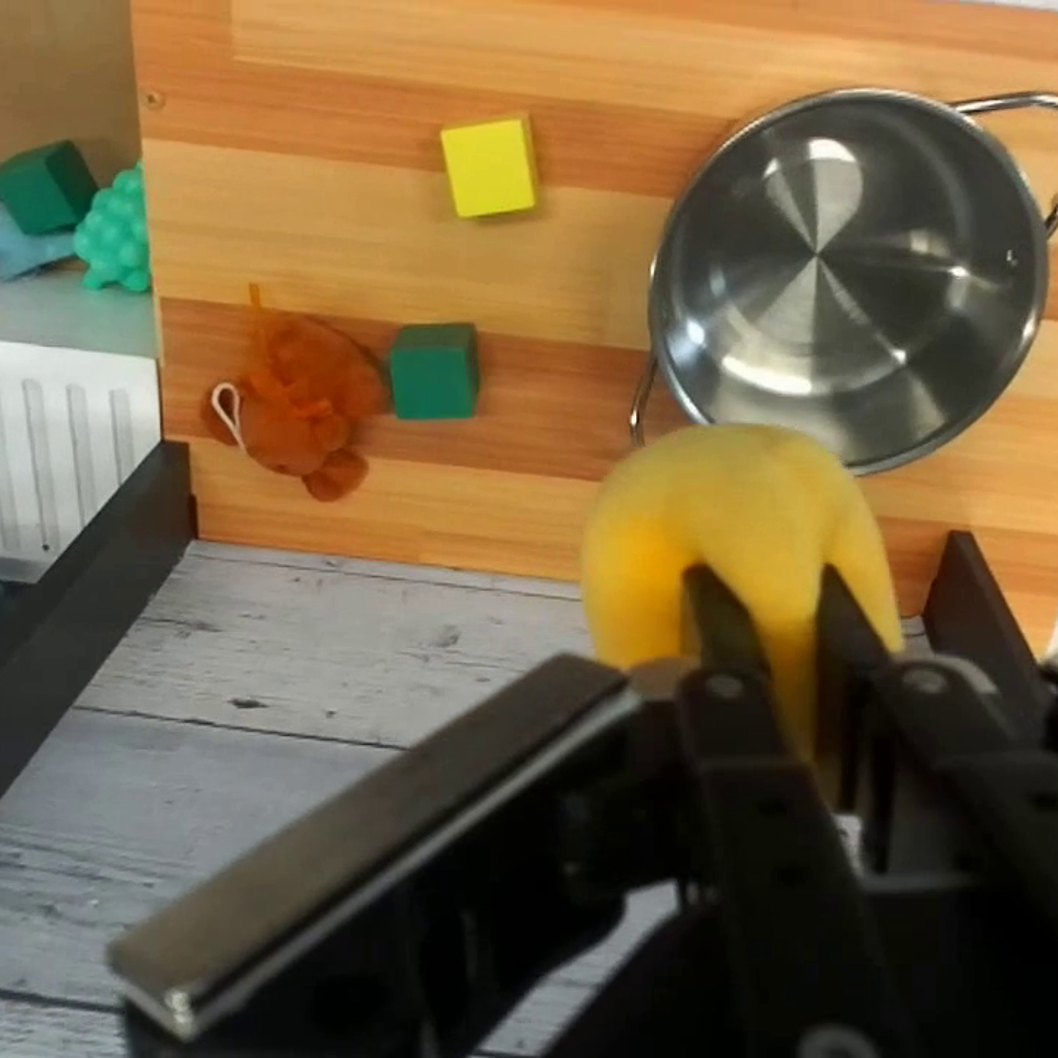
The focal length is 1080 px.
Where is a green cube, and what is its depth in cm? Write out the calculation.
Location: (434, 350)
Edges: (430, 326), (436, 419)
Size in pixels = √((436 − 430)² + (419 − 326)²) = 93 px
Actual size ≈ 3.6 cm
Depth = focal length × actual size / size in pixels = 1080 × 3.6 / 93 = 41.8 cm
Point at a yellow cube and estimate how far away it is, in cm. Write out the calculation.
Location: (485, 149)
Edges: (483, 122), (497, 213)
Size in pixels = √((497 − 483)² + (213 − 122)²) = 92 px
Actual size ≈ 3.0 cm
Depth = focal length × actual size / size in pixels = 1080 × 3.0 / 92 = 35.2 cm
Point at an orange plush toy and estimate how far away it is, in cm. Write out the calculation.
Location: (284, 413)
Edges: (262, 465), (336, 330)
Size in pixels = √((336 − 262)² + (465 − 330)²) = 154 px
Actual size ≈ 6.1 cm
Depth = focal length × actual size / size in pixels = 1080 × 6.1 / 154 = 42.8 cm
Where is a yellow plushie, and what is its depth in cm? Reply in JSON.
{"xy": [733, 497], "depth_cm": 16.8}
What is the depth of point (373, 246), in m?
0.417
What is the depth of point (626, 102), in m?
0.389
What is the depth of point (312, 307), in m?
0.430
